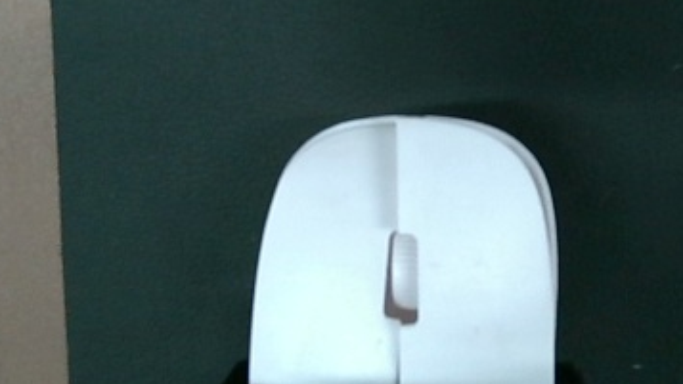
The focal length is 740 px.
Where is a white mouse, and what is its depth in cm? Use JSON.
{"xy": [404, 318], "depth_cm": 13.6}
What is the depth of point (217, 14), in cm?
17.1
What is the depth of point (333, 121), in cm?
17.4
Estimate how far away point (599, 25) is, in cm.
17.0
